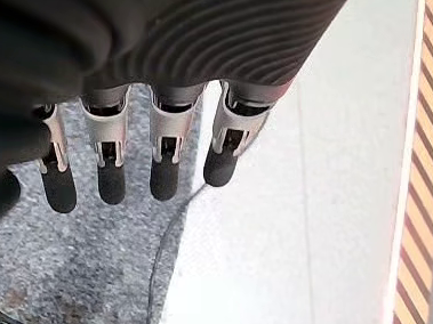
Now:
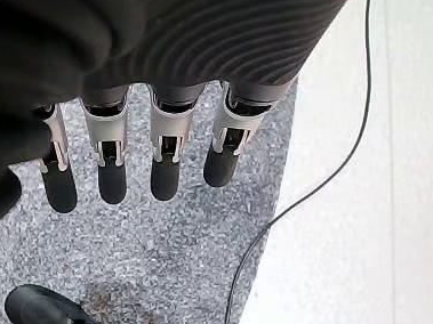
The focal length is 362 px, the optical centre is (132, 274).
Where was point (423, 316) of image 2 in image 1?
[337, 278]
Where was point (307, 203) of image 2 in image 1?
hidden
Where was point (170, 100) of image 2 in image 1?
on the gripper
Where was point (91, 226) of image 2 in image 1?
out of view
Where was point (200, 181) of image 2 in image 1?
hidden
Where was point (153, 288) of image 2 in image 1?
[73, 277]
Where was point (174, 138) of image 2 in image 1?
on the gripper
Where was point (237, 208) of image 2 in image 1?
hidden
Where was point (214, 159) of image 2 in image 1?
on the gripper
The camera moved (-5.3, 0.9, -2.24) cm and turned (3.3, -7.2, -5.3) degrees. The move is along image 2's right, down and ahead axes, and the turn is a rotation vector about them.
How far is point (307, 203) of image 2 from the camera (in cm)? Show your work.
In image 1: hidden, so can't triangulate
Depth by eye ≈ 60.8 cm
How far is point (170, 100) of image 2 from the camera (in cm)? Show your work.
In image 1: it moves with the camera, so can't triangulate
Depth by eye ≈ 13.4 cm
